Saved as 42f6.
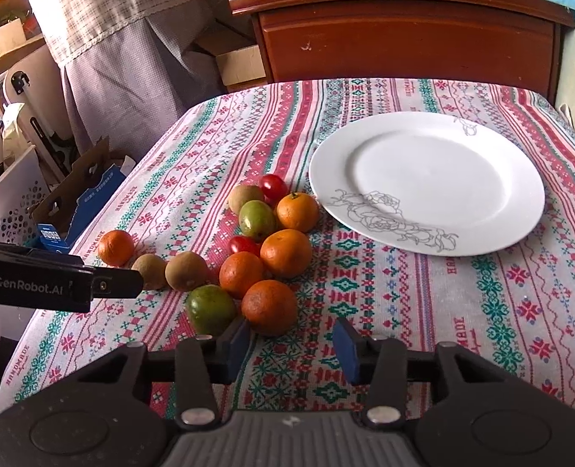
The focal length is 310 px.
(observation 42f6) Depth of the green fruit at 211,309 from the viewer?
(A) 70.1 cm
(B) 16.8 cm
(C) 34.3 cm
B
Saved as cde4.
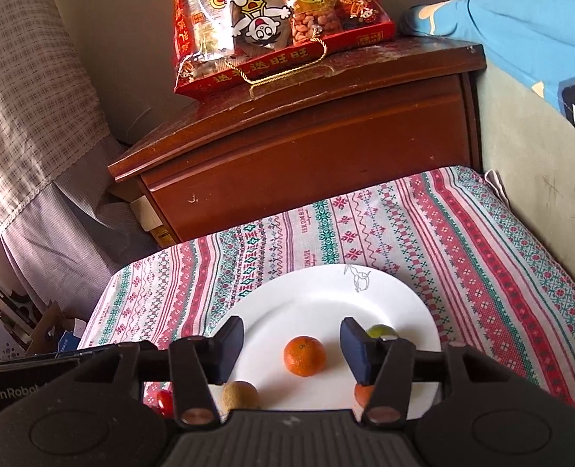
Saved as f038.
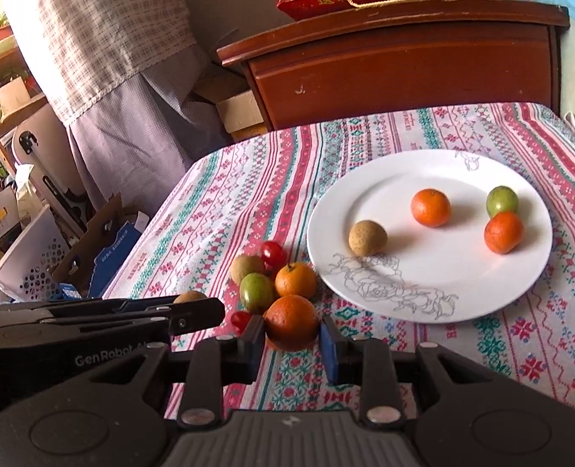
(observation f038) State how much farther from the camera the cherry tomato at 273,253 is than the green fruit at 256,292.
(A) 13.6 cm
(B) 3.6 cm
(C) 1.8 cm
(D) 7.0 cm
B
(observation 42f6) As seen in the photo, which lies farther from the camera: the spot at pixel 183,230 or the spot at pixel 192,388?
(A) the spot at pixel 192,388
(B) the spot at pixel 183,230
B
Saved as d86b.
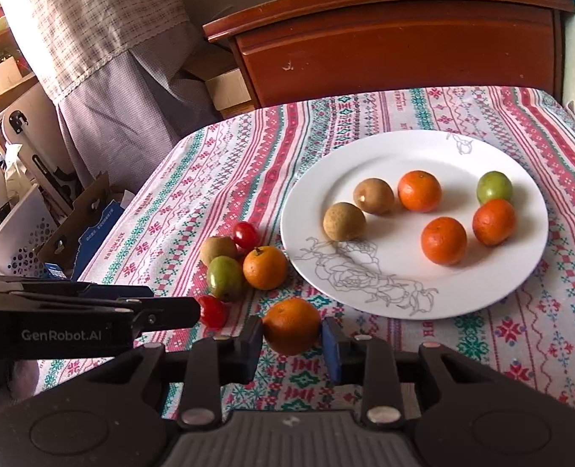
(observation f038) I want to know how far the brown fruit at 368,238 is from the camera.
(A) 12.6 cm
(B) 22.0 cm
B
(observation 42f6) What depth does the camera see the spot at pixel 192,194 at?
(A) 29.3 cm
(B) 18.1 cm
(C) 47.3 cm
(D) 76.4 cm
A
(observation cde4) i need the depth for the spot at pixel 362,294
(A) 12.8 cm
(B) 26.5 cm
B
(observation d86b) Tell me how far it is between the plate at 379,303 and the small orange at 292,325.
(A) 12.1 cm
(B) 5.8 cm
B
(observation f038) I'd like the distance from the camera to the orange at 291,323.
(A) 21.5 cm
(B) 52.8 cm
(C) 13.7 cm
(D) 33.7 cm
C
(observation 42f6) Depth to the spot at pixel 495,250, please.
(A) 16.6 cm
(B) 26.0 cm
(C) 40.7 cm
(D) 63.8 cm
A
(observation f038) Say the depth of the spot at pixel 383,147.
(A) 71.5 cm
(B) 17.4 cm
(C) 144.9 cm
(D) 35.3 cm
D
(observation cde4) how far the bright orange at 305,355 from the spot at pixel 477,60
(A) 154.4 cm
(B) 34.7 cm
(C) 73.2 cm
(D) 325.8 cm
B
